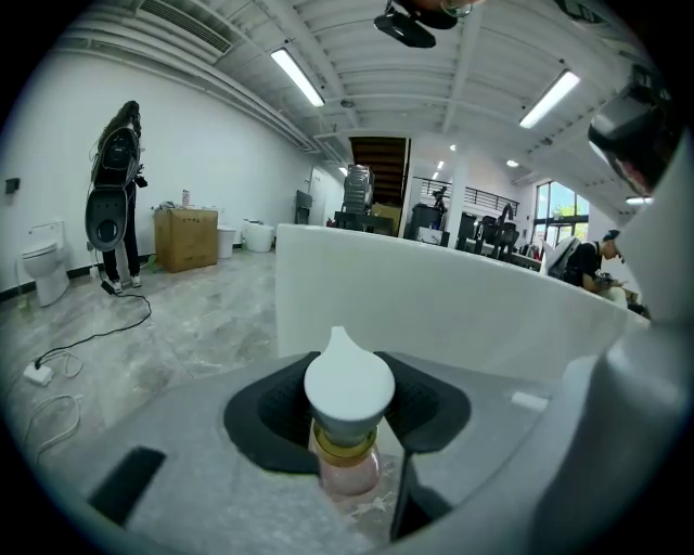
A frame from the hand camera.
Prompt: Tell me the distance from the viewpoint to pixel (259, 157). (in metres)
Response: Around 2.59 m

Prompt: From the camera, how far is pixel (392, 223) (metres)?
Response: Around 2.56 m

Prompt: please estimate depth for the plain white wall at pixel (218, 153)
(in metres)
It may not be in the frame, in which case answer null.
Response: Around 1.82 m

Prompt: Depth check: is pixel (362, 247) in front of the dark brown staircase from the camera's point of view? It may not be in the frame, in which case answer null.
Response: Yes

